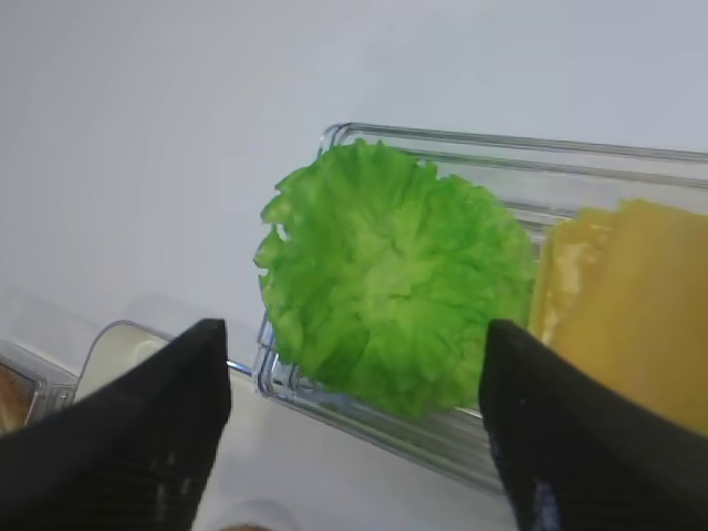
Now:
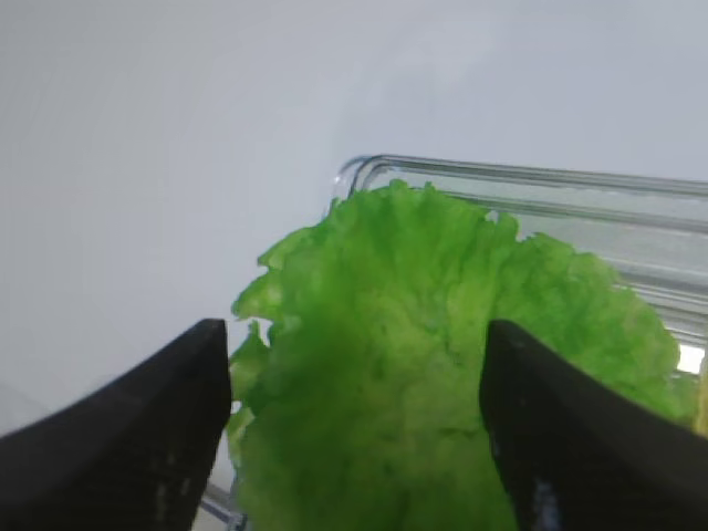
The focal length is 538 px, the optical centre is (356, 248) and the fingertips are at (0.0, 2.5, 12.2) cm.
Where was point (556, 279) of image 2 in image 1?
[460, 202]
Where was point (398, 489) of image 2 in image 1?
[363, 329]
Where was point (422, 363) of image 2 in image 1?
[378, 255]
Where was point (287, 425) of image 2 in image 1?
[294, 283]
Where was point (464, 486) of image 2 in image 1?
[402, 326]
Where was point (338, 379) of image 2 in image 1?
[325, 258]
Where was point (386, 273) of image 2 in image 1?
[354, 198]
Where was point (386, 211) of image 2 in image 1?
[353, 159]
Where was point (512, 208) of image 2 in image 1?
[434, 157]
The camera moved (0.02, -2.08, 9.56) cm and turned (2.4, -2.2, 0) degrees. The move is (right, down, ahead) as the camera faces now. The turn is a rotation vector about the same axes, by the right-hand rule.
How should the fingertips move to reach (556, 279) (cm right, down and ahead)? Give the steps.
Same point in image 1: (460, 202)
Lens distortion: small
Corrected for the turn = (460, 202) rotated by (-2.4, 2.2, 0) degrees = (481, 224)
Shift in x = 481 - 556 = -75 px
Pixels from centre = 481 - 356 = 125 px
Depth = (focal length * move right - pixels from centre * move ahead) / shift = (538 * 0.02 - 125 * 9.56) / (-75) = (10.76 - 1195) / (-75) = -1184.24 / (-75) = 15.8 cm
Right of the camera = (x - centre x) * depth / focal length = (556 - 356) * 15.8 / 538 = 5.9 cm
Down from the camera = (y - centre y) * depth / focal length = (279 - 248) * 15.8 / 538 = 0.9 cm
Offset = (right, down, depth) - fingertips = (5.9, 0.9, 15.8) - (0.0, 2.5, 12.2) = (5.9, -1.6, 3.6) cm
Would closing now pinch that exact spot? no
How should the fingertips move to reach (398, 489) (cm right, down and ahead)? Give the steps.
Same point in image 1: (363, 329)
Lens distortion: small
Corrected for the turn = (363, 329) rotated by (-2.4, 2.2, 0) degrees = (384, 352)
Shift in y = 352 - 489 = -137 px
Pixels from centre = 352 - 248 = 104 px
Depth = (focal length * move down - pixels from centre * move ahead) / shift = (538 * (-2.08) - 104 * 9.56) / (-137) = (-1119.04 - 994.24) / (-137) = -2113.28 / (-137) = 15.4 cm
Right of the camera = (x - centre x) * depth / focal length = (398 - 356) * 15.4 / 538 = 1.2 cm
Down from the camera = (y - centre y) * depth / focal length = (489 - 248) * 15.4 / 538 = 6.9 cm
Offset = (right, down, depth) - fingertips = (1.2, 6.9, 15.4) - (0.0, 2.5, 12.2) = (1.2, 4.4, 3.2) cm
Would closing now pinch that exact spot? no
